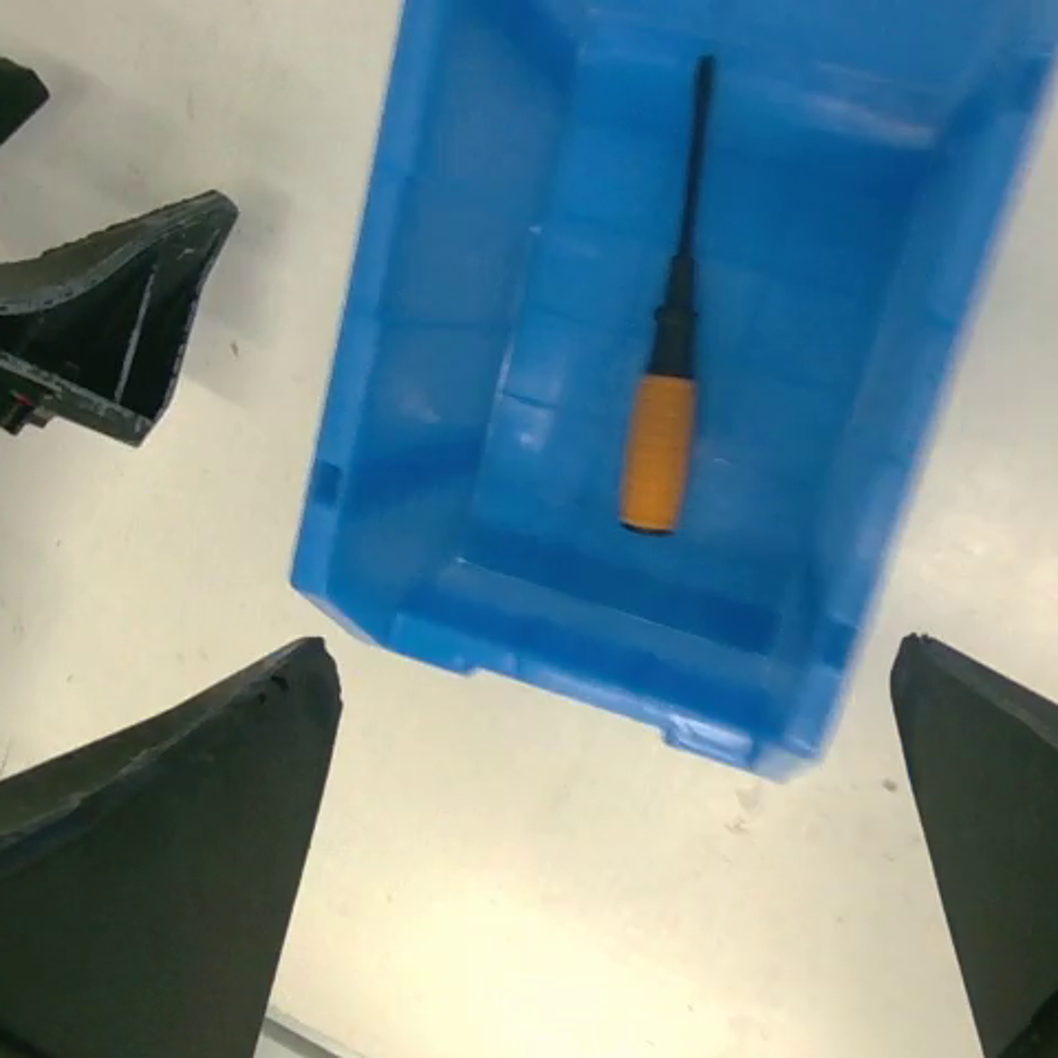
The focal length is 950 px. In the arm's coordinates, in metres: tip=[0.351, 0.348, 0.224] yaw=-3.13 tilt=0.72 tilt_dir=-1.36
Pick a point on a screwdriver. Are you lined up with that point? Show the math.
Screwdriver: pixel (655, 474)
Spot straight below the gripper: (720, 493)
Offset right in the picture ≈ -0.020 m
Offset up in the picture ≈ 0.009 m
Picture right, in the arm's axes = (cos(yaw), sin(yaw)) = (cos(-3.13), sin(-3.13)) = (-1.000, -0.012)
Picture up, in the arm's axes = (-sin(yaw), cos(yaw)) = (0.012, -1.000)
Move = offset right * picture right + offset up * picture up = -0.020 * (-1.000, -0.012) + 0.009 * (0.012, -1.000) = (0.020, -0.009) m
Goal = tip + move = (0.351, 0.348) + (0.020, -0.009) = (0.371, 0.339) m
Length of the move = sqrt(0.020^2 + (-0.009)^2) = 0.022 m
Lined up (within 0.02 m)? 0.022 >= 0.02, so no
